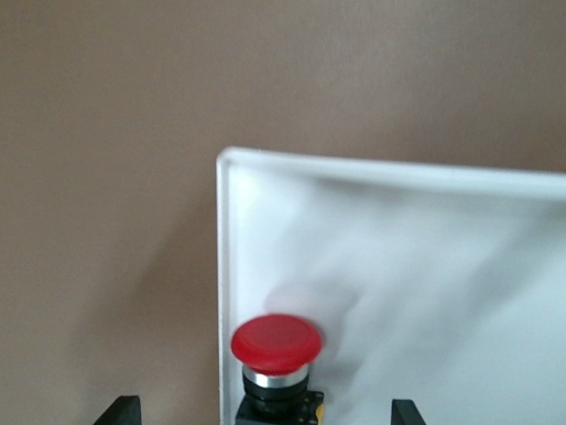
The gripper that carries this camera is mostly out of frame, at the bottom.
### Euclidean distance, fingertips → the button at (275, 402)?
0.029 metres

